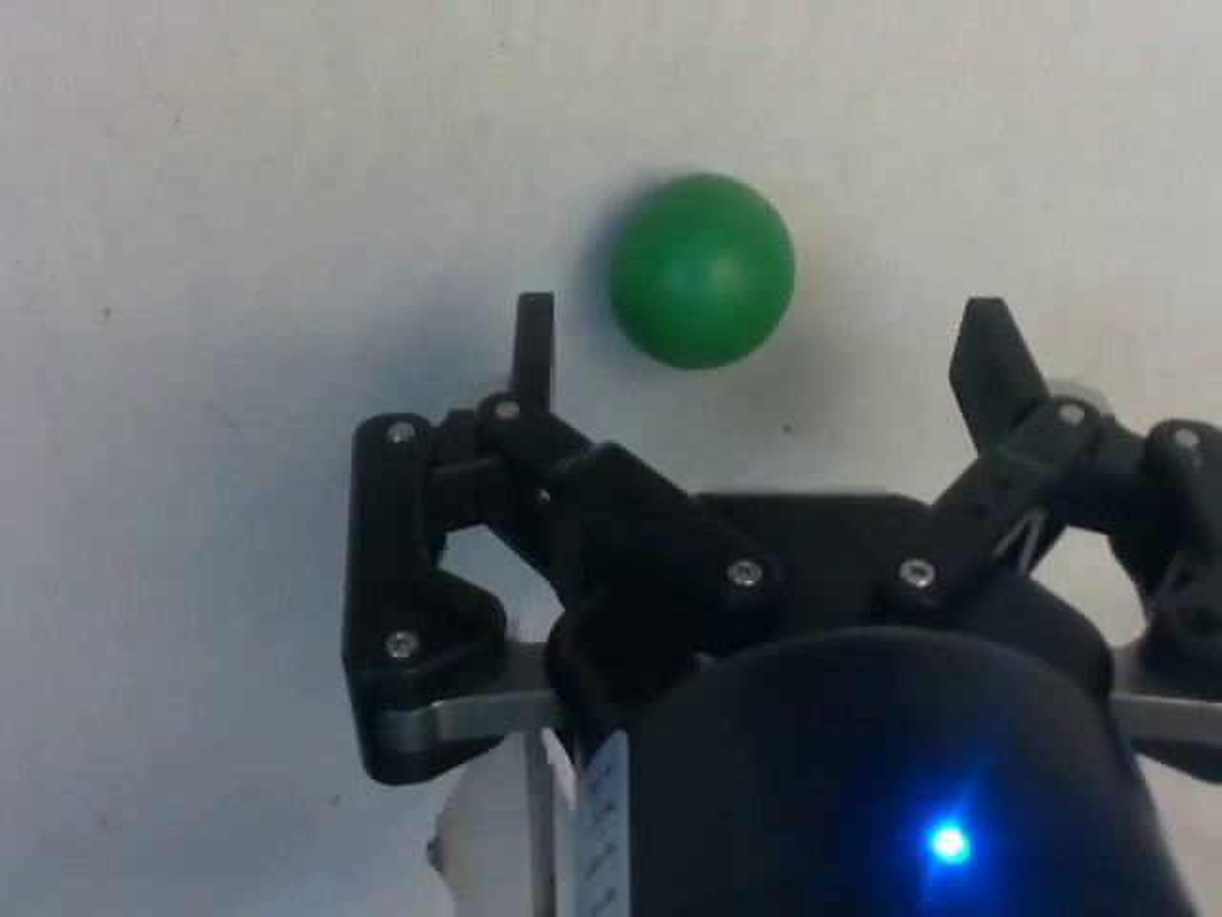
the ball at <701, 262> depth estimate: 25 cm
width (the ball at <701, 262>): 4 cm
